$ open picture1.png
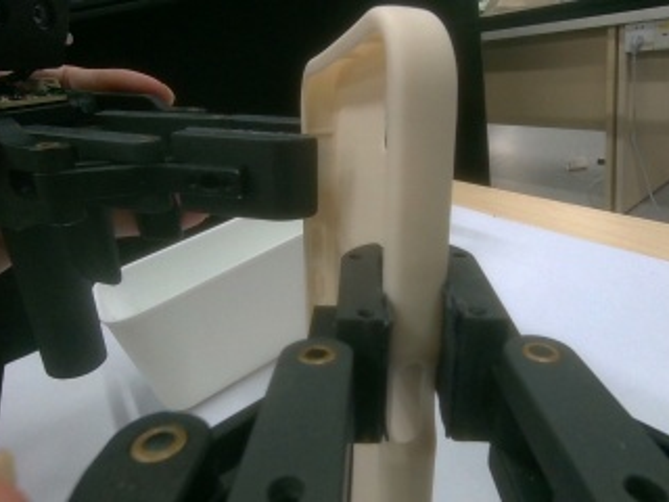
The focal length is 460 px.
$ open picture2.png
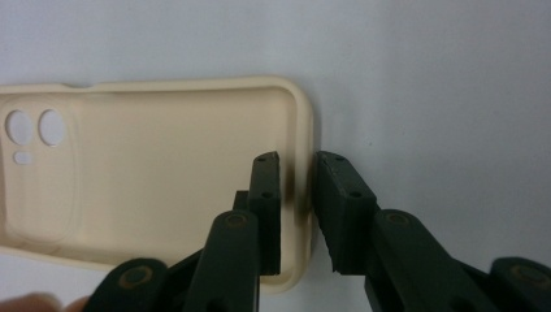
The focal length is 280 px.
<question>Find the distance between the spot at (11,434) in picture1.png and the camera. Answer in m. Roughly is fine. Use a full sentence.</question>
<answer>The image puts the spot at (11,434) in picture1.png at a depth of 0.38 meters.</answer>
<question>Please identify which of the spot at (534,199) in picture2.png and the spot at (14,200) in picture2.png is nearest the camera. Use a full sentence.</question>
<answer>Comparing how far the spot at (534,199) in picture2.png and the spot at (14,200) in picture2.png are from the camera, the nearer is the spot at (534,199) in picture2.png.</answer>
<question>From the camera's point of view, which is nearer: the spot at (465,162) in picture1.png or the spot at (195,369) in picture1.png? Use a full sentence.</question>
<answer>The nearer to the camera, of the spot at (465,162) in picture1.png and the spot at (195,369) in picture1.png, is the spot at (195,369) in picture1.png.</answer>
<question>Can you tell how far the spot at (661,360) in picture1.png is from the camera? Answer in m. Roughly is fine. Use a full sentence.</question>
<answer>The distance from the camera to the spot at (661,360) in picture1.png comes out to 0.27 meters.</answer>
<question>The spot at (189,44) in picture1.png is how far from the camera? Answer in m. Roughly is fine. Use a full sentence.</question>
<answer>In camera coordinates, the spot at (189,44) in picture1.png has a depth of 0.81 meters.</answer>
